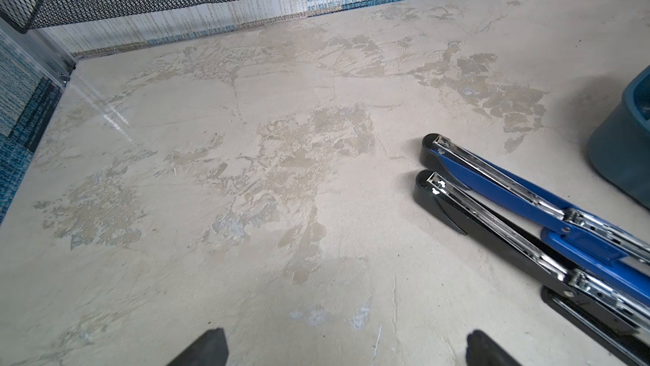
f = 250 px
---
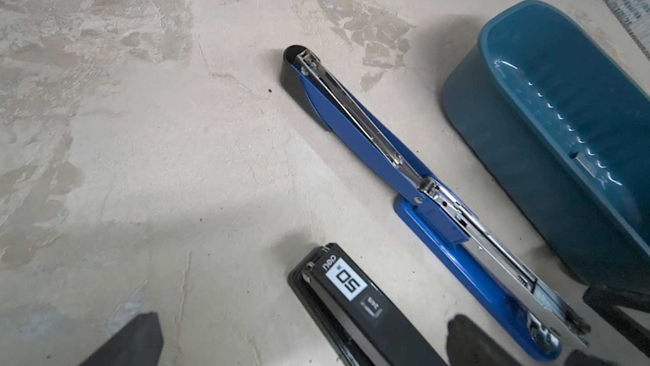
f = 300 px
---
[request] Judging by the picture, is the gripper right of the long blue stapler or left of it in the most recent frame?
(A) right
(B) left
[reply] (B) left
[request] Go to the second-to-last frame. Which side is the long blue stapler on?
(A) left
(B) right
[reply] (B) right
